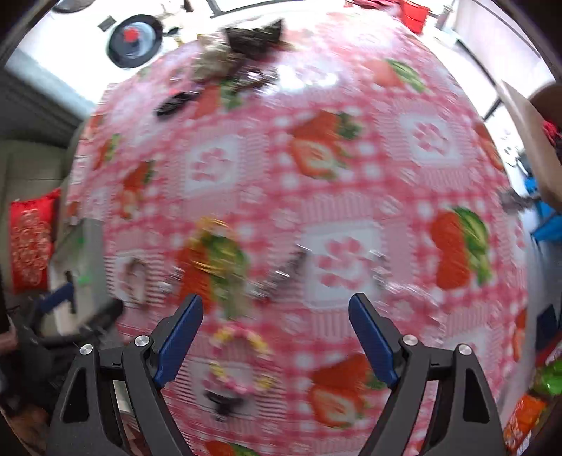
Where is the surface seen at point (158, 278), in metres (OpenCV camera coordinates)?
(-0.133, 0.045, 0.219)

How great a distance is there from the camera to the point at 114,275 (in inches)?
9.42

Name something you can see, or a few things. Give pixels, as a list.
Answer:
- pastel bead bracelet (238, 361)
- tray (82, 246)

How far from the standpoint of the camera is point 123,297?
229 millimetres

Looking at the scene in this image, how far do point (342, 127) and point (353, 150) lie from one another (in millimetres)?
32

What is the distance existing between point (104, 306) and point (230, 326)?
0.385 ft

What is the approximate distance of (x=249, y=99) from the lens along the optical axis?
0.237 m

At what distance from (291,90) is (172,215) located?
0.212 meters

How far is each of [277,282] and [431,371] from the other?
0.482 ft

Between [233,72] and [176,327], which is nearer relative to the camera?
[176,327]

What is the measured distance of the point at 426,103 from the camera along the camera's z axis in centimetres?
18.2

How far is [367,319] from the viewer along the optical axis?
0.087m

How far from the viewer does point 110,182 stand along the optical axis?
278mm

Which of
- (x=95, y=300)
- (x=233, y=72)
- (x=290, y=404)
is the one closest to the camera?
(x=290, y=404)

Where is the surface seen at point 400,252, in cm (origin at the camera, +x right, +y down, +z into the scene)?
(11.0, 1.1, 16.8)

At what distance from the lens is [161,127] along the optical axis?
0.268 meters

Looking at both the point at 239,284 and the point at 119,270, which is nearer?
the point at 239,284

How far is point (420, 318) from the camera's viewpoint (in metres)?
0.152
